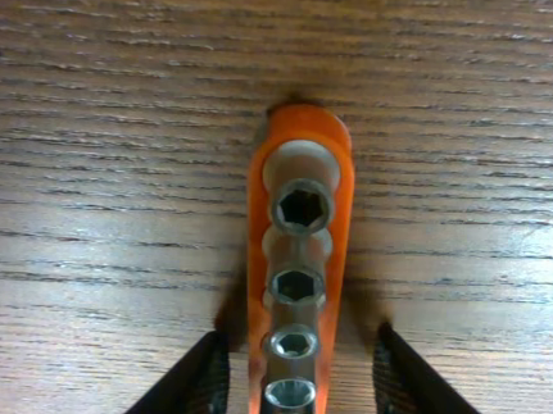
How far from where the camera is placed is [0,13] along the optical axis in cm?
6.5

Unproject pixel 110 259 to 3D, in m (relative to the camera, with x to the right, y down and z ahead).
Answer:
(-0.034, 0.011, 0.089)

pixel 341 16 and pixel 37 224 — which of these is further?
pixel 37 224

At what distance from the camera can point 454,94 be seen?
2.53 inches

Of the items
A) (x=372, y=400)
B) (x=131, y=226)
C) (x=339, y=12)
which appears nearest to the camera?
(x=339, y=12)

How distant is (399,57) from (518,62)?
1.9cm

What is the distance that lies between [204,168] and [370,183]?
0.098 feet

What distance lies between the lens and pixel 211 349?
0.083 metres

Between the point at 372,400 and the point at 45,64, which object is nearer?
the point at 45,64

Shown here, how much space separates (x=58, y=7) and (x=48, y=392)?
10.0 centimetres

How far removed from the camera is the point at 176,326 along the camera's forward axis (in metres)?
0.098

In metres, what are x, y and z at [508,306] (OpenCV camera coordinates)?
(0.050, 0.022, 0.087)

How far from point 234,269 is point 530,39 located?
0.067 metres

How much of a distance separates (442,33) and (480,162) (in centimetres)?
2.3

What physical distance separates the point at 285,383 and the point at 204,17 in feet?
0.205

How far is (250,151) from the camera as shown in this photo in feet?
0.239

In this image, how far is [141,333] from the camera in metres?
0.101

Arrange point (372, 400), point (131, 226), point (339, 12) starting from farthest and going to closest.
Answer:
point (372, 400), point (131, 226), point (339, 12)

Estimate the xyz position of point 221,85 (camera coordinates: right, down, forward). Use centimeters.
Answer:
(-0.9, -2.0, 6.8)

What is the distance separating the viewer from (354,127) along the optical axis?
0.069 m

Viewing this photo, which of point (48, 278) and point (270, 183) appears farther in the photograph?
point (48, 278)

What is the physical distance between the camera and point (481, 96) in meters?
0.064

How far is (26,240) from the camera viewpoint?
0.289ft
